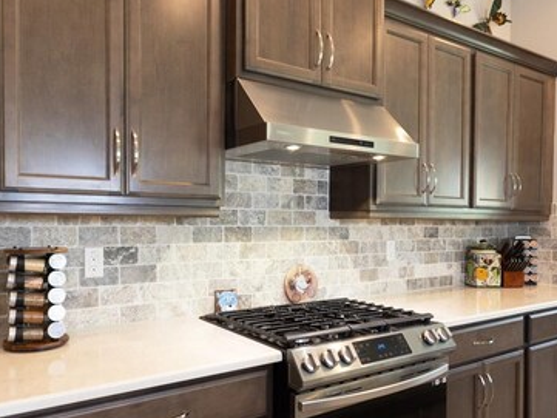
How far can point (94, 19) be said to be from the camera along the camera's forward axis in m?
1.67

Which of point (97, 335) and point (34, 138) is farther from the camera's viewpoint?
point (97, 335)

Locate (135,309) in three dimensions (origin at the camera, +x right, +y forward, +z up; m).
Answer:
(-0.61, 2.03, -0.42)

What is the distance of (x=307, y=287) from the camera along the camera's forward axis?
2536 millimetres

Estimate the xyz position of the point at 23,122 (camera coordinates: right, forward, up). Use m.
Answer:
(-0.80, 1.53, 0.27)

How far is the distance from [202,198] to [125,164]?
330 mm

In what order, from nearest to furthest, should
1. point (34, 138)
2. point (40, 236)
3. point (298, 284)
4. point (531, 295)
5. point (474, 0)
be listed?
1. point (34, 138)
2. point (40, 236)
3. point (298, 284)
4. point (531, 295)
5. point (474, 0)

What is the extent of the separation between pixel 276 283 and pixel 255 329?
2.00 feet

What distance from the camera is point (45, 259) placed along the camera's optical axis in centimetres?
164

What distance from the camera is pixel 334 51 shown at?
86.8 inches

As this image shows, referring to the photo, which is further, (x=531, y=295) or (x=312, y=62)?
(x=531, y=295)

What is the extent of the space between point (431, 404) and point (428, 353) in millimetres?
229

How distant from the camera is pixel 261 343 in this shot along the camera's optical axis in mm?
1754

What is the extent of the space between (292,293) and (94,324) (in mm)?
976

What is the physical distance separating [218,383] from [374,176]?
1359 mm

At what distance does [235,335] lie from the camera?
1.88 m

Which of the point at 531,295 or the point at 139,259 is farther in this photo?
the point at 531,295

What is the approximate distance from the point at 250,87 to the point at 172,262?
820 millimetres

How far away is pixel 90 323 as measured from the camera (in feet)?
6.31

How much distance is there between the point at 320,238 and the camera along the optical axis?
2.64 meters

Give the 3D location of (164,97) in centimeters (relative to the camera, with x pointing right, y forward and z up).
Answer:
(-42, 182, 41)

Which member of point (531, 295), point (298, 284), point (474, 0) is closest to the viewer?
point (298, 284)

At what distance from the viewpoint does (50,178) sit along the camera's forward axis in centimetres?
157
